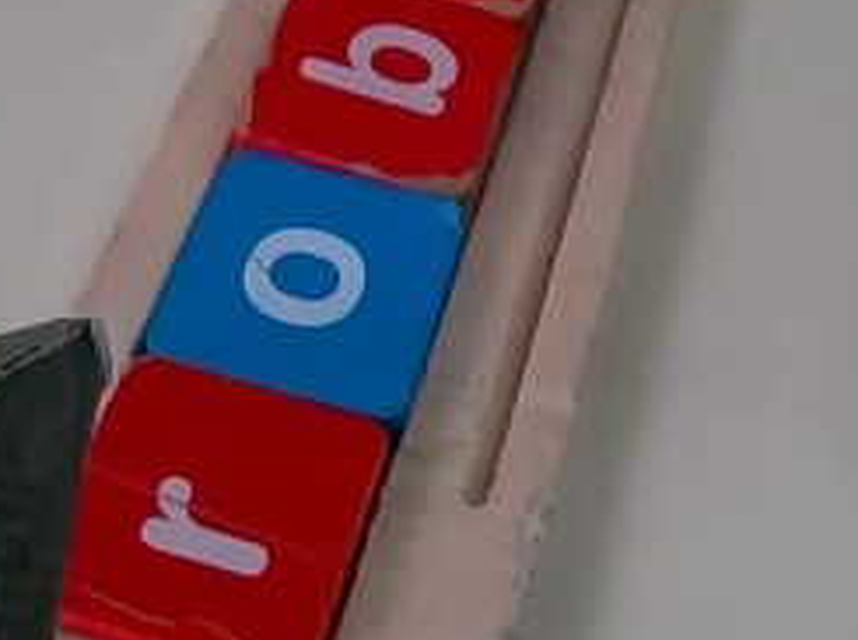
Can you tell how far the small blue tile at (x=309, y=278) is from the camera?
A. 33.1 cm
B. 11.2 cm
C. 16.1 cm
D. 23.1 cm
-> C.
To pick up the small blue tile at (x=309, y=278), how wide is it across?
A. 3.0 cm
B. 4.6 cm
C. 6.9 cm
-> A.
